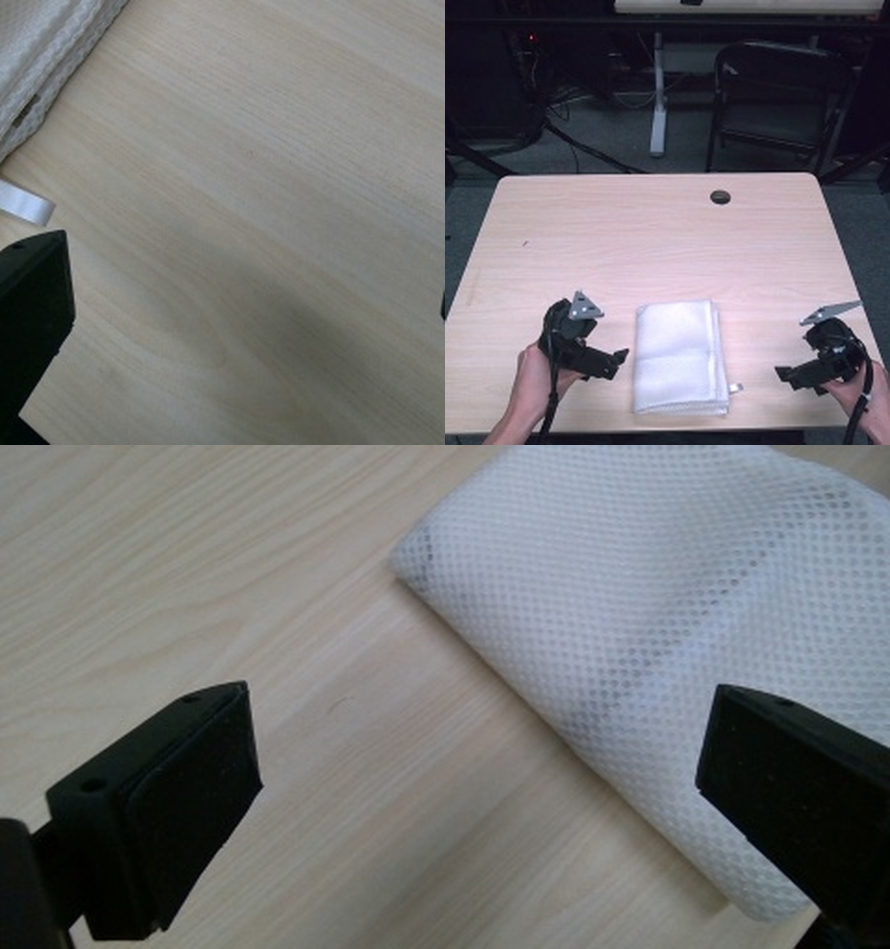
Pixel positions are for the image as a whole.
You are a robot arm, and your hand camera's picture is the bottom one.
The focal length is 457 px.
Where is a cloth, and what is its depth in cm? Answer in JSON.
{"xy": [672, 603], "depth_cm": 17.4}
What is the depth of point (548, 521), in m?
0.193
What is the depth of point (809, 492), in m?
0.180
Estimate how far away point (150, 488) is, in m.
0.223
